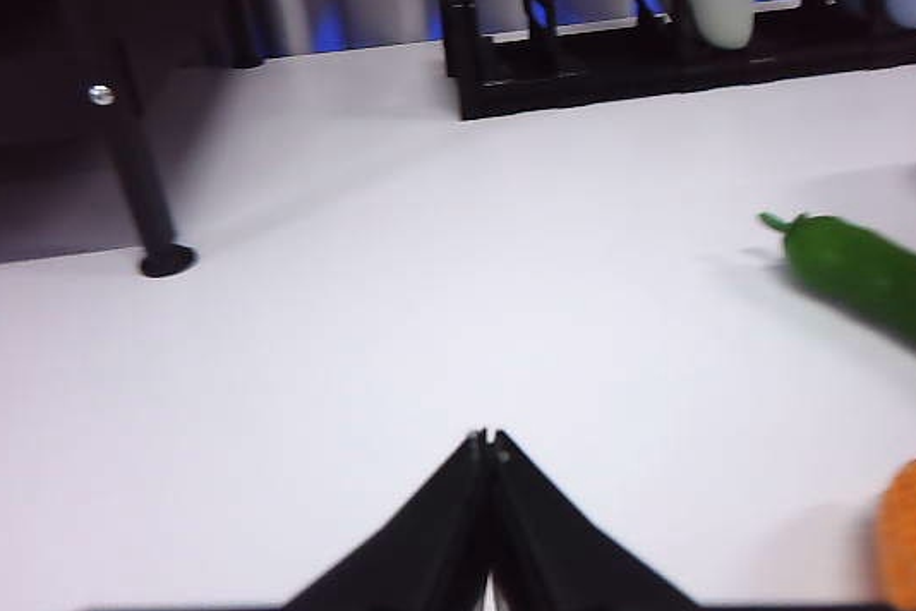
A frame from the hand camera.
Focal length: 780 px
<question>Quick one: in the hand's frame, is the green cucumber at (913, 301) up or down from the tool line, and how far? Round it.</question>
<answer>It's 3 cm down in the gripper's frame.</answer>
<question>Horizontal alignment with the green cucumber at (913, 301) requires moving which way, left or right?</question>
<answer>My answer: right.</answer>
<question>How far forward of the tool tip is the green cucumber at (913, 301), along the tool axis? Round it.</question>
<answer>Roughly 17 cm ahead of the tips.</answer>
